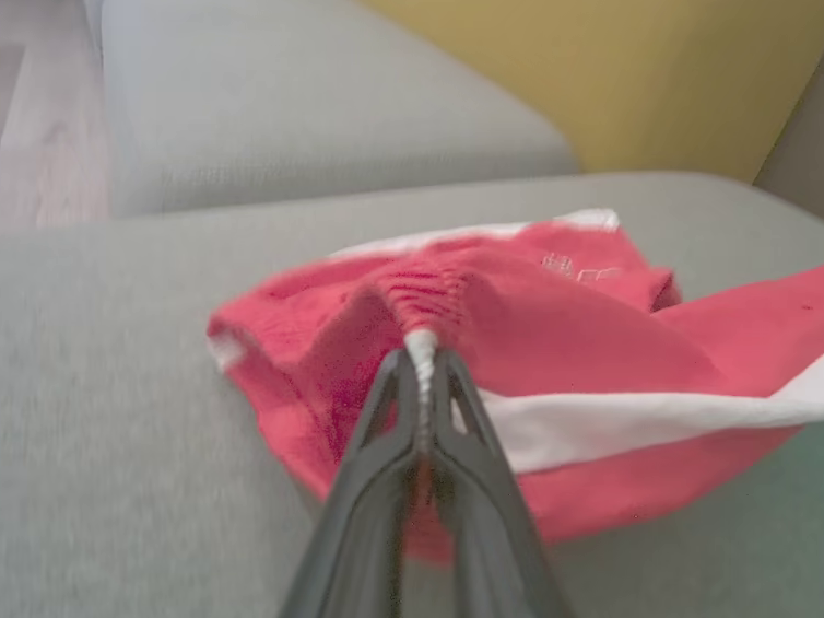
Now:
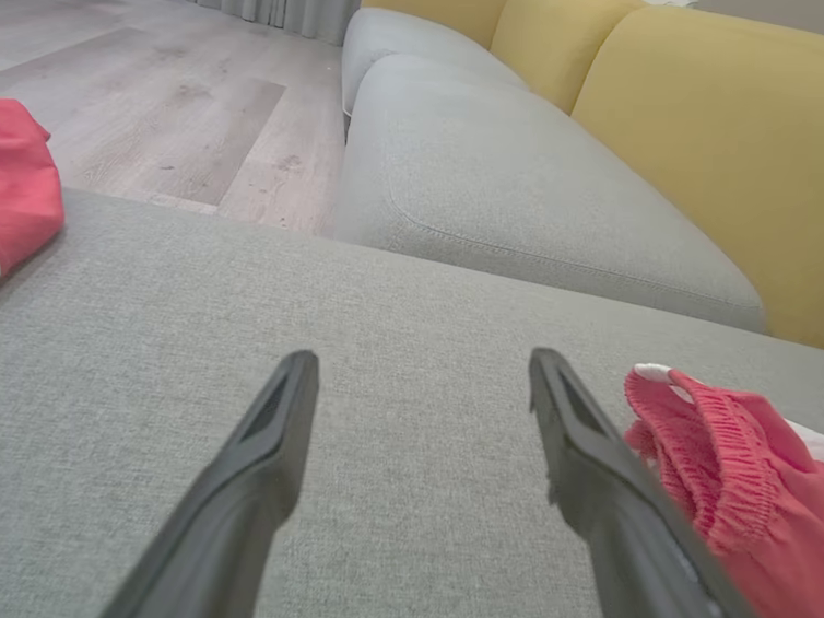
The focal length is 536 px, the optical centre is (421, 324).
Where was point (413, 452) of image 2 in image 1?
[173, 457]
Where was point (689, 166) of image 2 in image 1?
[471, 19]
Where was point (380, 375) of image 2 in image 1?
[125, 380]
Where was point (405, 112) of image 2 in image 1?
[148, 39]
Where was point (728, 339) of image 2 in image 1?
[526, 194]
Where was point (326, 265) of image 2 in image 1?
[50, 264]
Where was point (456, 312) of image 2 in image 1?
[218, 267]
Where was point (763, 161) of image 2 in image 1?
out of view
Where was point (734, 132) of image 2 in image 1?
out of view
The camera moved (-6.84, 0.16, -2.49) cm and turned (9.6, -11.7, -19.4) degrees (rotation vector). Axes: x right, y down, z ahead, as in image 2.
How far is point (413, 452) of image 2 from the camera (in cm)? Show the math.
In image 1: (173, 457)
Lens distortion: small
With the camera's turn undone = (173, 457) rotated by (-9.6, 11.7, 19.4) degrees = (244, 470)
Shift in x = 244 − 413 = -169 px
Pixels from centre = 244 − 421 = -177 px
Depth = (focal length × move right − pixels from centre × move ahead) / shift = (536 × (-6.84) − (-177) × (-2.49)) / (-169) = (-3666.24 − 440.73) / (-169) = -4106.97 / (-169) = 24.3 cm
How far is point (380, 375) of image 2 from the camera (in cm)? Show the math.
In image 1: (125, 380)
Lens distortion: small
With the camera's turn undone = (125, 380) rotated by (-9.6, 11.7, 19.4) degrees = (234, 385)
Shift in x = 234 − 380 = -146 px
Pixels from centre = 234 − 421 = -187 px
Depth = (focal length × move right − pixels from centre × move ahead) / shift = (536 × (-6.84) − (-187) × (-2.49)) / (-146) = (-3666.24 − 465.63) / (-146) = -4131.87 / (-146) = 28.3 cm
